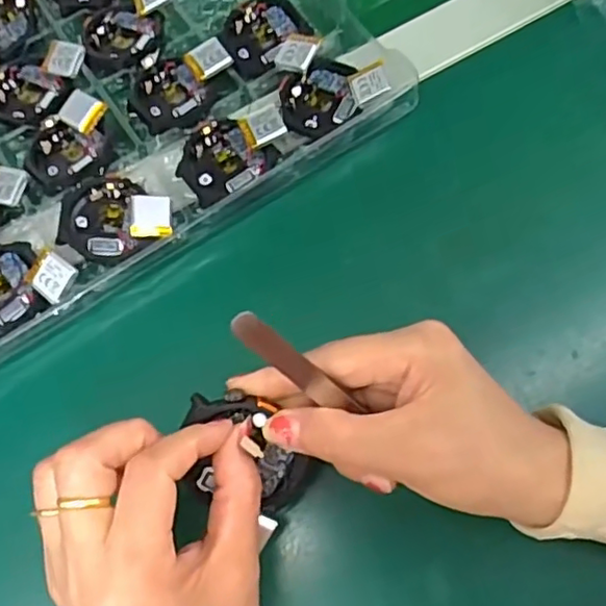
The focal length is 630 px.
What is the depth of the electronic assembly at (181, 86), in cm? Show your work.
Edges: (133, 115), (229, 76)
True span ≈ 6.1 cm
Span in pixels = √((229 − 133)² + (115 − 76)²) = 104 px
Depth = focal length × true span / span in pixels = 630 × 6.1 / 104 = 37.0 cm
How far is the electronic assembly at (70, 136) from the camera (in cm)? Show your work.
Edges: (33, 178), (105, 105)
True span ≈ 6.0 cm
Span in pixels = √((105 − 33)² + (178 − 105)²) = 103 px
Depth = focal length × true span / span in pixels = 630 × 6.0 / 103 = 36.7 cm
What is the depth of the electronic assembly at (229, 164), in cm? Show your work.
Edges: (176, 176), (279, 111)
True span ≈ 6.8 cm
Span in pixels = √((279 − 176)² + (176 − 111)²) = 122 px
Depth = focal length × true span / span in pixels = 630 × 6.8 / 122 = 35.1 cm
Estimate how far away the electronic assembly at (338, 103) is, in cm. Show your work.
Edges: (286, 128), (382, 72)
True span ≈ 6.3 cm
Span in pixels = √((382 − 286)² + (128 − 72)²) = 111 px
Depth = focal length × true span / span in pixels = 630 × 6.3 / 111 = 35.8 cm
